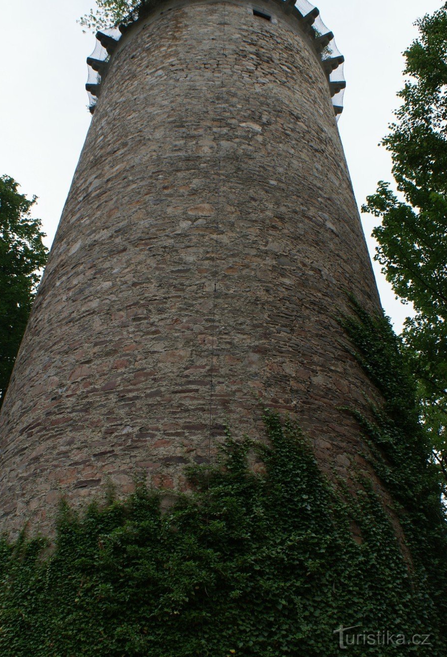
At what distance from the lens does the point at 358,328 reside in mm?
5680

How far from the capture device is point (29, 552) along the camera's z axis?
4.16 metres

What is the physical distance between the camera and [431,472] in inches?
199

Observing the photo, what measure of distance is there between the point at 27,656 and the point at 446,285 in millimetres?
5016

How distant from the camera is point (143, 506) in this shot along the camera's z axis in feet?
13.2

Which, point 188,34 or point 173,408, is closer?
point 173,408

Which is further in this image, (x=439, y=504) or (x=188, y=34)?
(x=188, y=34)

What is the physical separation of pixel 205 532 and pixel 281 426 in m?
1.01

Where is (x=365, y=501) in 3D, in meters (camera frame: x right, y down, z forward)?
(1.04, 1.27, 4.36)

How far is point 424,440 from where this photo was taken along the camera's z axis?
5.28m

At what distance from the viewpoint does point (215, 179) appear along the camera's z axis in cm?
614

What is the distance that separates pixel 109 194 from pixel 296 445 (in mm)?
3665

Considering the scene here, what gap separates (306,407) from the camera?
185 inches

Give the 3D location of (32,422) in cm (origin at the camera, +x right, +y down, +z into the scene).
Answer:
(-165, 82, 505)

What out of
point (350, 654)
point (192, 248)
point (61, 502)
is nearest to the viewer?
point (350, 654)

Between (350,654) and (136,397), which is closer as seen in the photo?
(350,654)

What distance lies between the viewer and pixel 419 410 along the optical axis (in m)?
5.51

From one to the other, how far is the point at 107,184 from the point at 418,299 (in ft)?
12.0

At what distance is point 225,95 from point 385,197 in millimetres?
2290

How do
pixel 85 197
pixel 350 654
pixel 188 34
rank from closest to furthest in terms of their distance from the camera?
pixel 350 654
pixel 85 197
pixel 188 34

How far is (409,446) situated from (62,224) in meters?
4.72

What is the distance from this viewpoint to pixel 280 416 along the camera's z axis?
14.9ft

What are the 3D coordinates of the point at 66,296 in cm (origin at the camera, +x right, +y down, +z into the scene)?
(-158, -32, 589)
